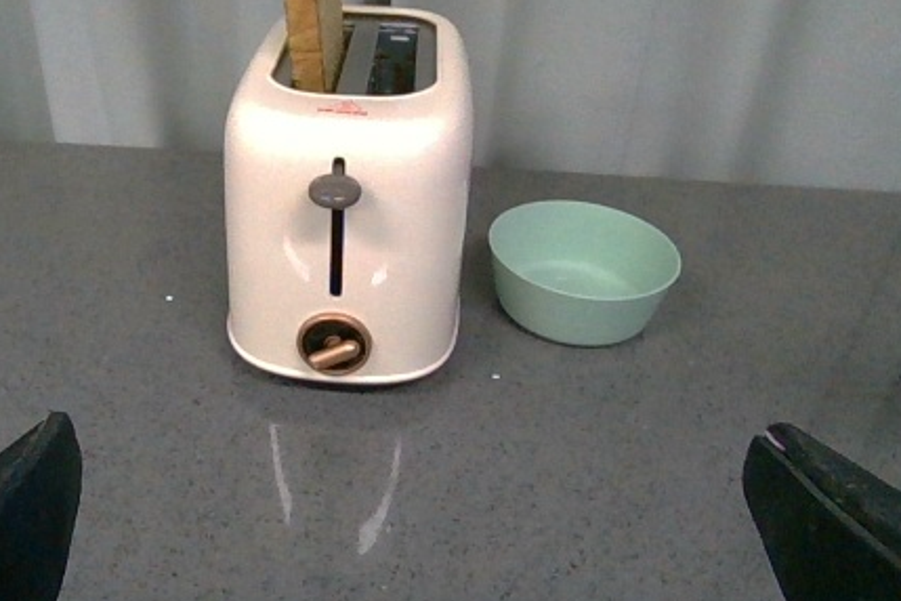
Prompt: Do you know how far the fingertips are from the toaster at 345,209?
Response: Distance is 0.304 metres.

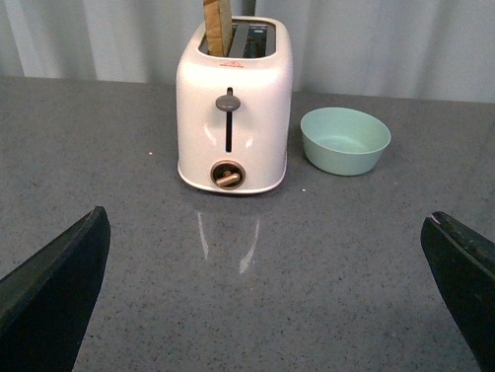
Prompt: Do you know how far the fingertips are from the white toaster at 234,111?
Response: Distance is 0.281 metres.

